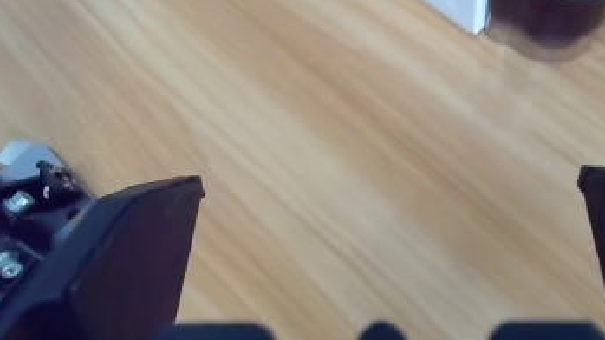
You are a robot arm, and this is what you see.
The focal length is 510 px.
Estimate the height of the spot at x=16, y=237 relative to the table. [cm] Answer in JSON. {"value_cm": 4.3}
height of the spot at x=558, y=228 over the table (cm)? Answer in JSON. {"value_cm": 0.0}
